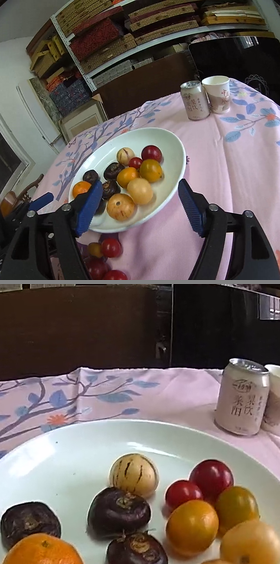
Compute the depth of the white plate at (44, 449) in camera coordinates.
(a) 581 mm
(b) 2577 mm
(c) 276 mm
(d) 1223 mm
(c)
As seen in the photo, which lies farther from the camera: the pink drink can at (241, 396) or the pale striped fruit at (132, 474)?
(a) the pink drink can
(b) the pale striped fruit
(a)
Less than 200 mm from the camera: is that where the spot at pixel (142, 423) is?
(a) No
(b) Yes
(a)
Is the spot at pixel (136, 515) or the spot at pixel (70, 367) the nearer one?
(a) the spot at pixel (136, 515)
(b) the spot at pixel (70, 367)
(a)
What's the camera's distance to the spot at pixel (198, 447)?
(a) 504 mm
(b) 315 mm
(b)
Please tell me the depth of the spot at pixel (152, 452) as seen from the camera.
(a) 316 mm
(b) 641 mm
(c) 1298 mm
(a)
